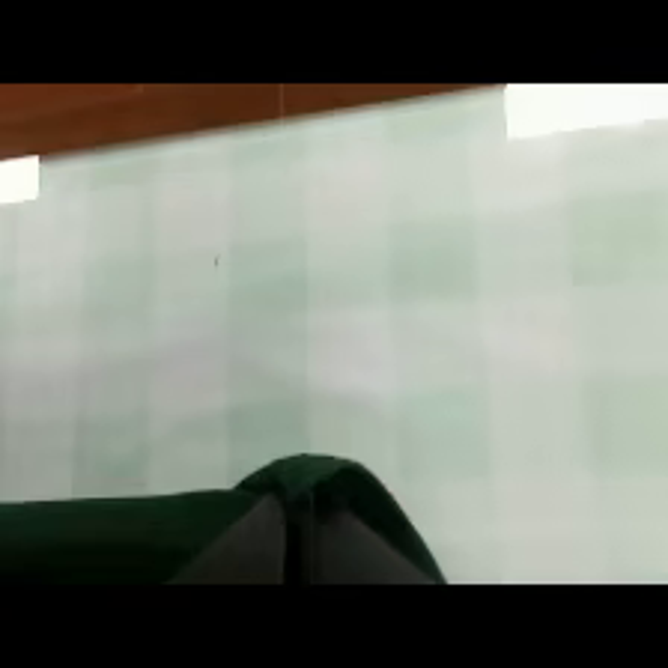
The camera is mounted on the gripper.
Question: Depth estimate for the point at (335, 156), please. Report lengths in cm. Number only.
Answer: 33.7

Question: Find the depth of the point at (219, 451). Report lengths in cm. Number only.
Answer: 31.9

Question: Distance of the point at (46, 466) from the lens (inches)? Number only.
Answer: 13.2

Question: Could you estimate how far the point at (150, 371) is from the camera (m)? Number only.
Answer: 0.335

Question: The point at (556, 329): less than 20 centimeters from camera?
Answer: Nope.

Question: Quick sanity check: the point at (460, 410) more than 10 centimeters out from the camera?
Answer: Yep.

